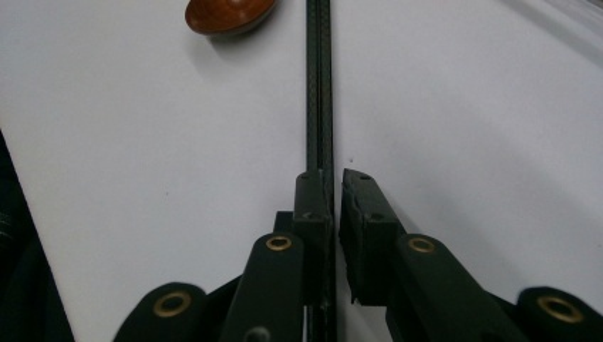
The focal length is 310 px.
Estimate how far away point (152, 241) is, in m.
0.120
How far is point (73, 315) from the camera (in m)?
0.112
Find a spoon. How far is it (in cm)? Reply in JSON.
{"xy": [216, 17], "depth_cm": 14.6}
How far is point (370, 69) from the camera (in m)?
0.142
